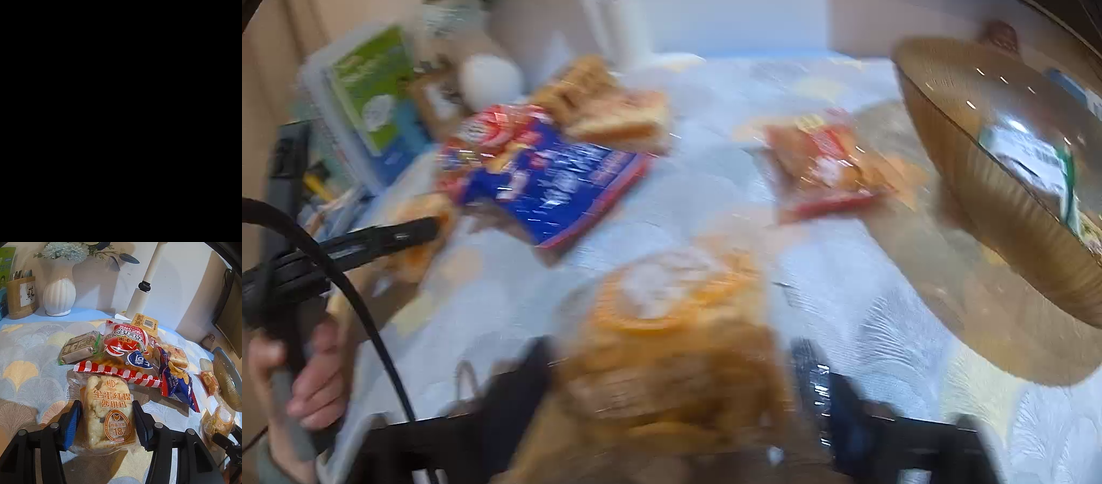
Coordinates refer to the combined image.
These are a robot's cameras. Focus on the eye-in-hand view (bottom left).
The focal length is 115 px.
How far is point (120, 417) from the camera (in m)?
0.09
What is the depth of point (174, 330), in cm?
43.4
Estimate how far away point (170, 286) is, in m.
0.27
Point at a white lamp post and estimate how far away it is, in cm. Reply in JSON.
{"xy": [143, 290], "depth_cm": 24.7}
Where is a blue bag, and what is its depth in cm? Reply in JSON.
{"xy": [176, 383], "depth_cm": 12.2}
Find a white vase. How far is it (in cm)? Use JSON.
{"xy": [60, 294], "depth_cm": 21.4}
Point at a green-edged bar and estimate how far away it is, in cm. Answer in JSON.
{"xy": [79, 349], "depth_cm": 13.9}
